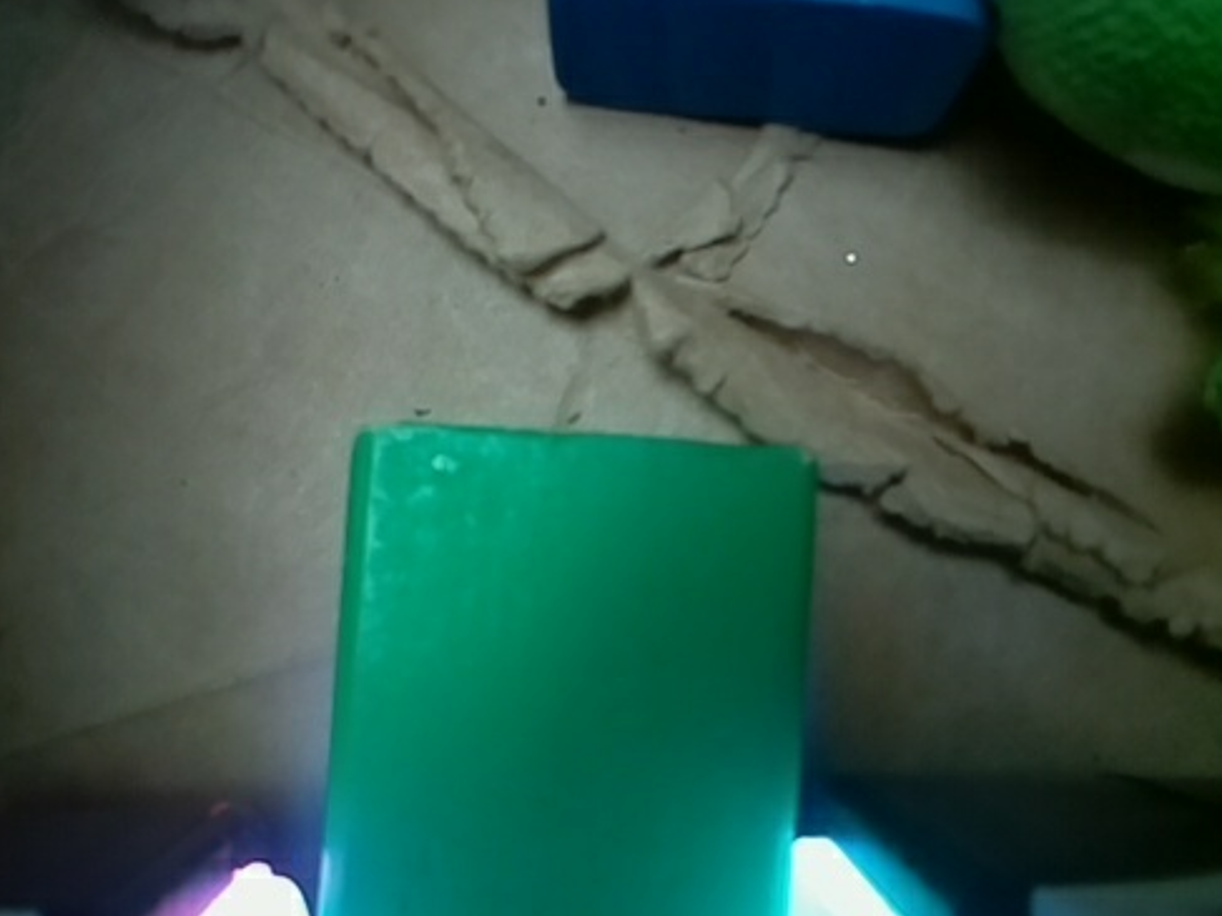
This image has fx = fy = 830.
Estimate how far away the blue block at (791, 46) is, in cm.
6.0
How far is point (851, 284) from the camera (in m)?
0.07
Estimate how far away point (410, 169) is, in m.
0.07
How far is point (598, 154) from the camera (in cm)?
7.0
